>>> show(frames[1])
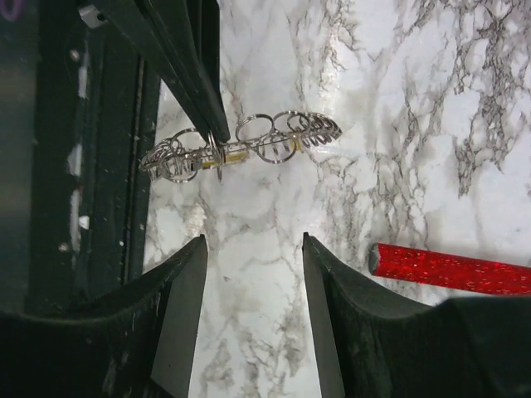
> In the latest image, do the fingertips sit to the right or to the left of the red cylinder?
left
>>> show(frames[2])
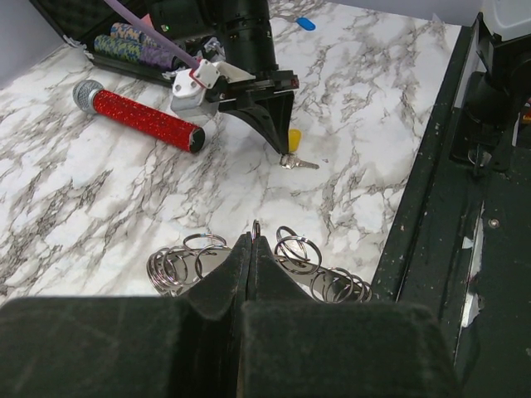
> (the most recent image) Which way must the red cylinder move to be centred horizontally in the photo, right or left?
right
